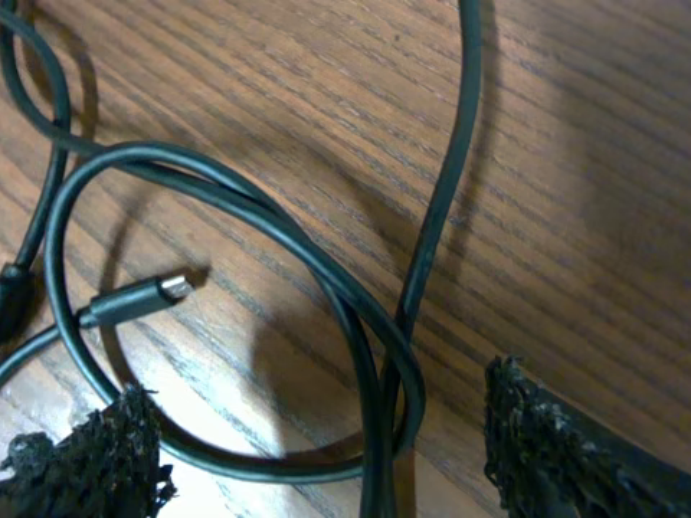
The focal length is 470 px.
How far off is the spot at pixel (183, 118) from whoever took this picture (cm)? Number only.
13.6
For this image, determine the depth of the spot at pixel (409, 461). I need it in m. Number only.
0.123
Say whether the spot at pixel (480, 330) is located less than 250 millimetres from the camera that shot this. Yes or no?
yes
